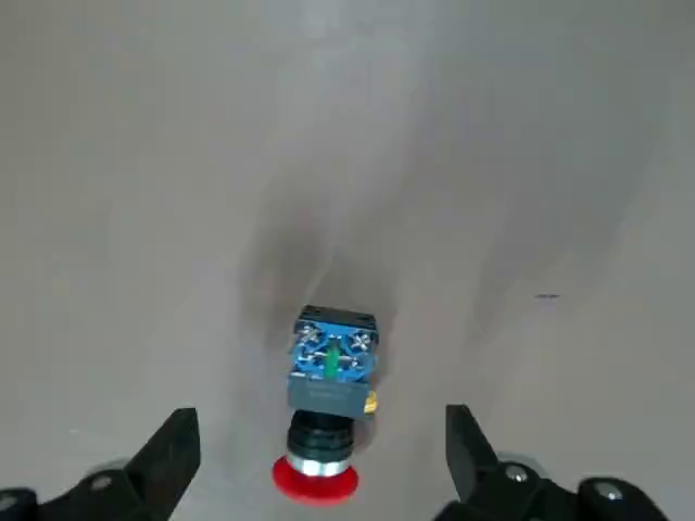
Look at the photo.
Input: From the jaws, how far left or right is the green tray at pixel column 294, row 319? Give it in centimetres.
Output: Not in the image.
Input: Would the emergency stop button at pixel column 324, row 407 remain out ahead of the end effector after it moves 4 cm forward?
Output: No.
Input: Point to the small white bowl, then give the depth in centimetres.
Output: Can't see any small white bowl.
